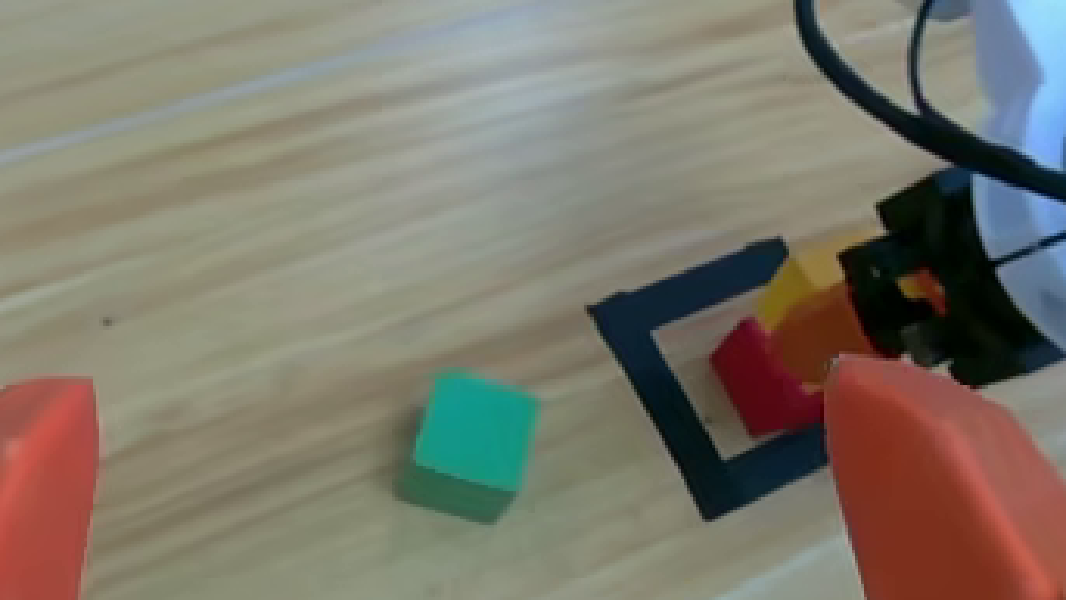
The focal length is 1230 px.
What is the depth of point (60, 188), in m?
0.516
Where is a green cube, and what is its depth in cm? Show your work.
Pixel: (473, 446)
Edges: (448, 515), (493, 379)
Span in pixels = sqrt((493 - 448)^2 + (515 - 379)^2) = 143 px
Actual span ≈ 5.5 cm
Depth = focal length * actual span / span in pixels = 1230 * 5.5 / 143 = 47.3 cm
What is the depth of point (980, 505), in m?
0.102
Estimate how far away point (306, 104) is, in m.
0.550
